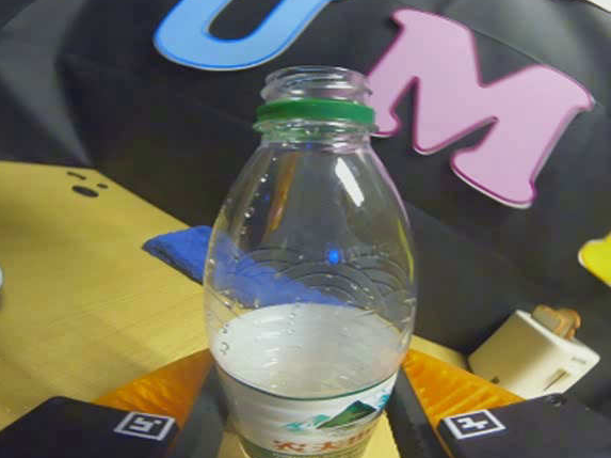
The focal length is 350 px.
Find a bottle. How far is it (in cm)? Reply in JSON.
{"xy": [310, 273], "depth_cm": 9.0}
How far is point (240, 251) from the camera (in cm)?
9.5
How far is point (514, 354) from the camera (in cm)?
48.0
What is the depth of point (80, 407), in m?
0.08
